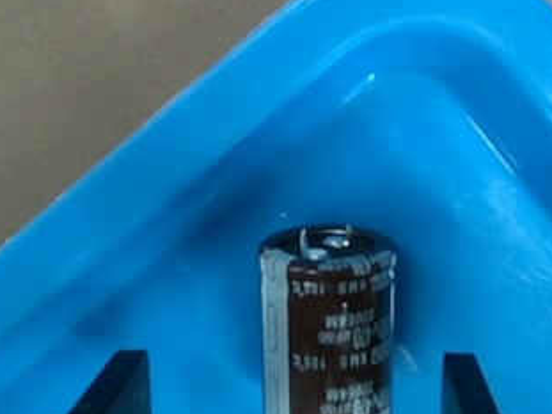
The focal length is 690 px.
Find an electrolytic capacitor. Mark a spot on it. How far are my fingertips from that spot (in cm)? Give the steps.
Where the fingertips would meet: pixel (294, 404), depth ≈ 16.4 cm
Electrolytic capacitor: pixel (332, 345), depth ≈ 14.1 cm
Ahead = object depth - fingertip depth = 14.1 - 16.4 = -2.3 cm
Right of the fingertips ≈ 0.9 cm
Down from the fingertips ≈ -2.1 cm
Straight-line distance = √(ahead² + right² + down²) = √((-2.3)² + 0.9² + (-2.1)²) = 3.2 cm
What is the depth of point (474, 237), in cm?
16.6
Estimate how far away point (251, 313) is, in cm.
17.0
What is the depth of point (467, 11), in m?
0.127
